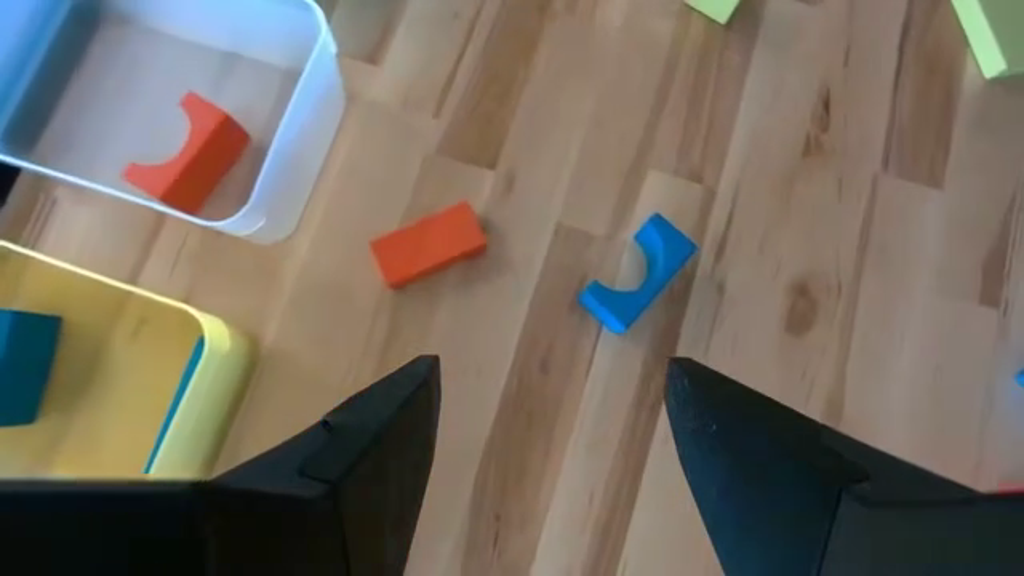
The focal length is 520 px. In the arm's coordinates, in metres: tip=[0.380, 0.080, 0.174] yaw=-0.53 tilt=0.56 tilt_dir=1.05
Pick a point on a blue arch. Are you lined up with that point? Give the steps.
Blue arch: at (653, 285)
Spot straight below the gripper: (538, 397)
Error right in the image ≈ 0.061 m
Error up in the image ≈ 0.056 m
Image right, in the arm's axes = (cos(yaw), sin(yaw)) = (cos(-0.53), sin(-0.53)) = (0.863, -0.506)
Image up, in the arm's axes = (-sin(yaw), cos(yaw)) = (0.506, 0.863)
Move = error right × image right + error up × image up = 0.061 × (0.863, -0.506) + 0.056 × (0.506, 0.863) = (0.081, 0.017) m
New position = tip + move = (0.380, 0.080) + (0.081, 0.017) = (0.461, 0.097) m
Distance to move = √(0.081² + 0.017²) = 0.083 m
Lined up (within 0.02 m)? 0.083 ≥ 0.02, so no
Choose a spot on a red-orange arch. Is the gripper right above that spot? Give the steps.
Red-orange arch: at (186, 152)
Spot straight below the gripper: (538, 397)
Error right in the image ≈ -0.191 m
Error up in the image ≈ 0.130 m
Image right, in the arm's axes = (cos(yaw), sin(yaw)) = (cos(-0.53), sin(-0.53)) = (0.863, -0.506)
Image up, in the arm's axes = (-sin(yaw), cos(yaw)) = (0.506, 0.863)
Move = error right × image right + error up × image up = -0.191 × (0.863, -0.506) + 0.130 × (0.506, 0.863) = (-0.099, 0.209) m
New position = tip + move = (0.380, 0.080) + (-0.099, 0.209) = (0.281, 0.289) m
Distance to move = √((-0.099)² + 0.209²) = 0.231 m
Lined up (within 0.02 m)? 0.231 ≥ 0.02, so no
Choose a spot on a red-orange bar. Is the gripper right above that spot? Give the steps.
Red-orange bar: at (428, 242)
Spot straight below the gripper: (538, 397)
Error right in the image ≈ -0.061 m
Error up in the image ≈ 0.085 m
Image right, in the arm's axes = (cos(yaw), sin(yaw)) = (cos(-0.53), sin(-0.53)) = (0.863, -0.506)
Image up, in the arm's axes = (-sin(yaw), cos(yaw)) = (0.506, 0.863)
Move = error right × image right + error up × image up = -0.061 × (0.863, -0.506) + 0.085 × (0.506, 0.863) = (-0.010, 0.104) m
New position = tip + move = (0.380, 0.080) + (-0.010, 0.104) = (0.370, 0.184) m
Distance to move = √((-0.010)² + 0.104²) = 0.104 m
Lined up (within 0.02 m)? 0.104 ≥ 0.02, so no
